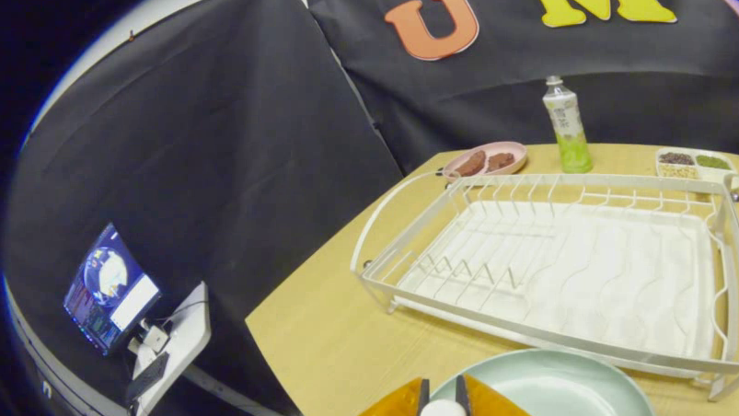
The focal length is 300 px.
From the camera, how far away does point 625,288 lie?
19.2 cm

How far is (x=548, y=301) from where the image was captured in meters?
0.23

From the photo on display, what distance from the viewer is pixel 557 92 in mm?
398

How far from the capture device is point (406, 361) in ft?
0.85

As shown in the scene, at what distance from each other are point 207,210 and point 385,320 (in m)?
0.69

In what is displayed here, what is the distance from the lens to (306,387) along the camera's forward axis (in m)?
0.28

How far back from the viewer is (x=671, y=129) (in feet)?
1.27

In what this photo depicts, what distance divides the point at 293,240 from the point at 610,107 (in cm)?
100.1

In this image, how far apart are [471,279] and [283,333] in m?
0.30

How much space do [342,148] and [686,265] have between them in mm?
991

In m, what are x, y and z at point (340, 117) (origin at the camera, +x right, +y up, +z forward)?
(-0.116, 0.366, 0.999)

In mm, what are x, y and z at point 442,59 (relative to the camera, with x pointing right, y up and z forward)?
(173, 524, 767)

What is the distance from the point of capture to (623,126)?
496 millimetres

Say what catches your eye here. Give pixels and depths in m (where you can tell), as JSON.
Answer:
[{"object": "small snack tray", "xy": [691, 163]}, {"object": "wooden table", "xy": [328, 338], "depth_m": 0.352}, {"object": "green bottle", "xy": [567, 126], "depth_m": 0.413}, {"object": "lit tablet", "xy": [111, 287]}, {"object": "pale green plate", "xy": [576, 402], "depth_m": 0.124}, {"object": "white wire dish rack", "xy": [585, 184]}]

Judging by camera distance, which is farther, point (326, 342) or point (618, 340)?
point (326, 342)

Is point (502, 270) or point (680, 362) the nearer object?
point (680, 362)

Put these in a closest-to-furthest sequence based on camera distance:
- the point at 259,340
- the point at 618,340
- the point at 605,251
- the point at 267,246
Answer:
the point at 618,340
the point at 605,251
the point at 259,340
the point at 267,246

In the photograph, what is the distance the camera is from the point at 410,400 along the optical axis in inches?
3.78
